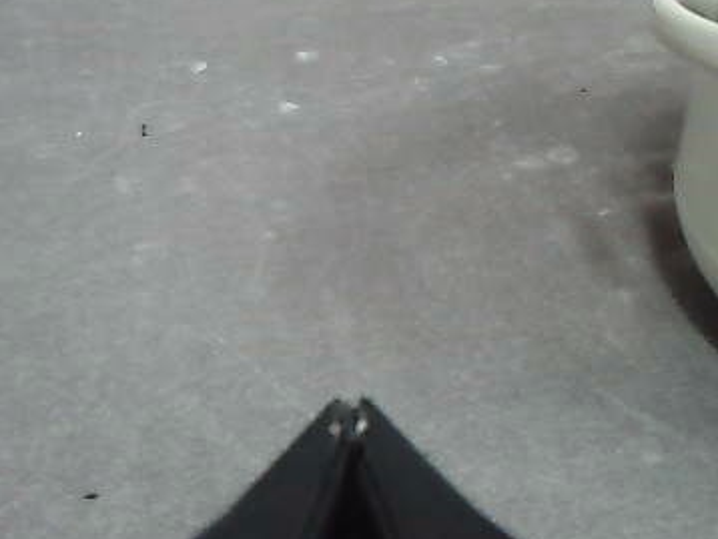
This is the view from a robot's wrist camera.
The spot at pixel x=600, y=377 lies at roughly 30.3 centimeters from the camera.
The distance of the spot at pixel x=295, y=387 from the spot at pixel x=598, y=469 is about 10.0 centimeters.
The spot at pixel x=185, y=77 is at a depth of 52.7 centimeters.
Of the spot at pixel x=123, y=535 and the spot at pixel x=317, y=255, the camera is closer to the spot at pixel x=123, y=535.
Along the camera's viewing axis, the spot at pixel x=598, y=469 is 27.1 centimeters out.
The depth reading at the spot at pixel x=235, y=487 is 27.2 centimeters.
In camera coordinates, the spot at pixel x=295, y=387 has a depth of 30.5 centimeters.
